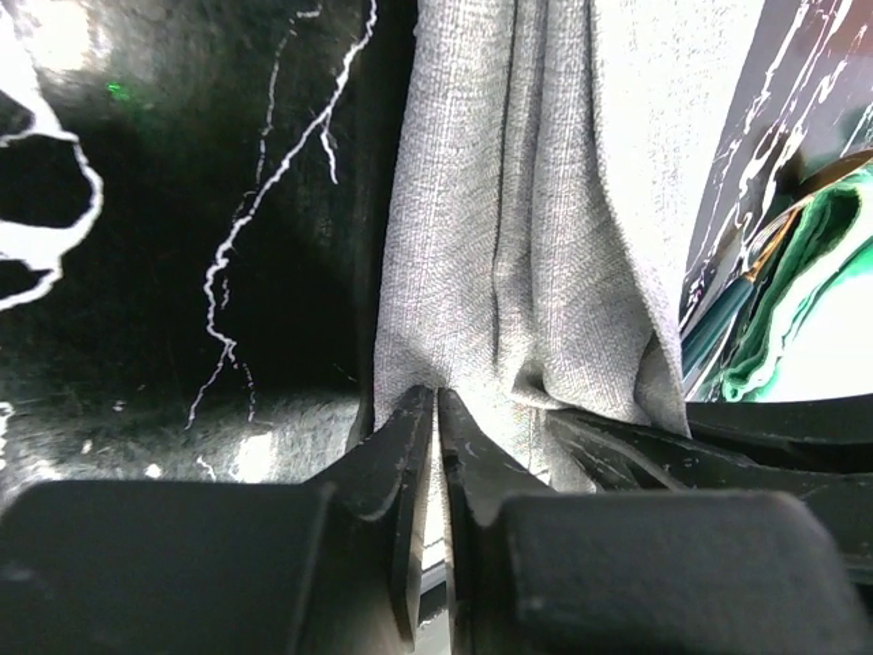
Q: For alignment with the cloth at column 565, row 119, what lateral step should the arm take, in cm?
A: right: 2.8 cm
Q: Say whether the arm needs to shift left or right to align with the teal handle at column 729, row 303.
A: right
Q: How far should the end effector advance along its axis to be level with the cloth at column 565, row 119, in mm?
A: 25 mm
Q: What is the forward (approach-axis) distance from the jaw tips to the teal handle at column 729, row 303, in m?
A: 0.121 m
